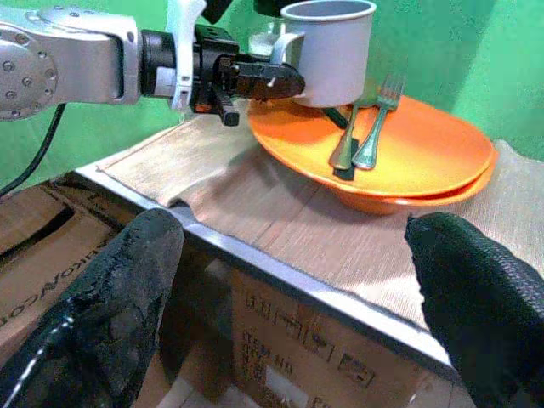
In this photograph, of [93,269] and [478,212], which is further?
[478,212]

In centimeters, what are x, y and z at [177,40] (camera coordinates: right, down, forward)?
(-6.2, -10.7, 22.7)

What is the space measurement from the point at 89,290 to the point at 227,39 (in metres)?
0.228

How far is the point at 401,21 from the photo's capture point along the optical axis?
42.3 cm

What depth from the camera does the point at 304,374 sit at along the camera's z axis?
584 mm

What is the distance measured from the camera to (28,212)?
54.5cm

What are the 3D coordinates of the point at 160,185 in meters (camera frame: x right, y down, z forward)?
(-0.111, -0.016, 0.342)

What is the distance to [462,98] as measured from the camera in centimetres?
42.8

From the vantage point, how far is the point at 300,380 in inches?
23.99

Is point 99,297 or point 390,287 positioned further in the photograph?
point 390,287

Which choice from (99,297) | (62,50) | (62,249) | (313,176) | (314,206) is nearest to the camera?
(99,297)

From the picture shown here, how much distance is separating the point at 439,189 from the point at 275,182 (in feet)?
0.502

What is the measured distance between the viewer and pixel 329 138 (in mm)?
315

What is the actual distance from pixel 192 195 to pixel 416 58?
332 millimetres

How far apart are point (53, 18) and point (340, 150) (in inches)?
8.51

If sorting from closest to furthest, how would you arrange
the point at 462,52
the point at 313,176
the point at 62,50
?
the point at 62,50, the point at 313,176, the point at 462,52

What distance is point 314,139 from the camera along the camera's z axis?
309mm

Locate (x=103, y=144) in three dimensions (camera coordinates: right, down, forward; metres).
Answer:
(-0.183, -0.062, 0.374)

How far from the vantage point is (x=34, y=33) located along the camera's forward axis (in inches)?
7.19

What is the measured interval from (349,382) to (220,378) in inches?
16.74

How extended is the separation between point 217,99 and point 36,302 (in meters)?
0.367

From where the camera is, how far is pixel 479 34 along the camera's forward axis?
390 mm
